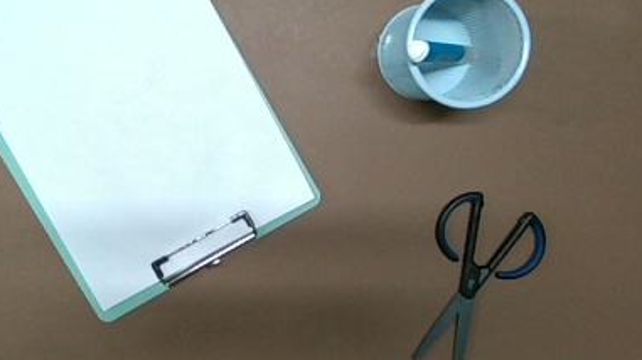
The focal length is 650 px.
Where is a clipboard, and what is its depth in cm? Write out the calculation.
Position in the image: (91, 56)
Edge pixels: (11, 173), (231, 42)
Size in pixels = √((231 - 11)² + (173 - 42)²) = 256 px
Physical size ≈ 22.0 cm
Depth = focal length · physical size / size in pixels = 650 · 22.0 / 256 = 55.9 cm
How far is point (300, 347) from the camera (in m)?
0.58
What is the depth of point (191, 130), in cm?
55.8
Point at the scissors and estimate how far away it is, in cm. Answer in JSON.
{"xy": [474, 275], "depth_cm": 56.8}
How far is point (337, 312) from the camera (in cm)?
57.4
